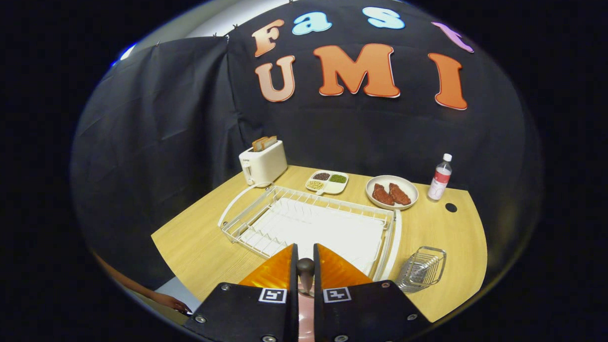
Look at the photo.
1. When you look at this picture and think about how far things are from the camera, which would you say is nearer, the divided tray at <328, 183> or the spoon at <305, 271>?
the spoon
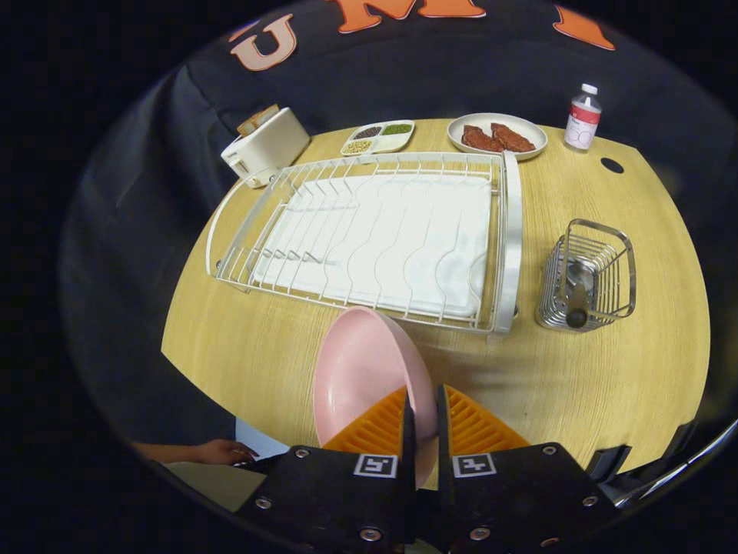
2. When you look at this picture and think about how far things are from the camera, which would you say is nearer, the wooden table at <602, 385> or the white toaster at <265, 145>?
the wooden table
